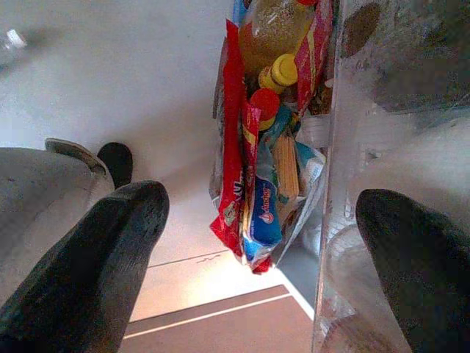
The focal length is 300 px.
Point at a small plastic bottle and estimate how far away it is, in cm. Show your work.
Location: (15, 38)
Endpoints: (13, 29), (13, 60)
Size in the image = 60 − 29 = 31 px
Real size ≈ 5.1 cm
Depth = focal length × real size / size in the image = 300 × 5.1 / 31 = 49.4 cm
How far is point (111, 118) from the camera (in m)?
0.58
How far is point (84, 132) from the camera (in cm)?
56.7
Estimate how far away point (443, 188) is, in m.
0.10
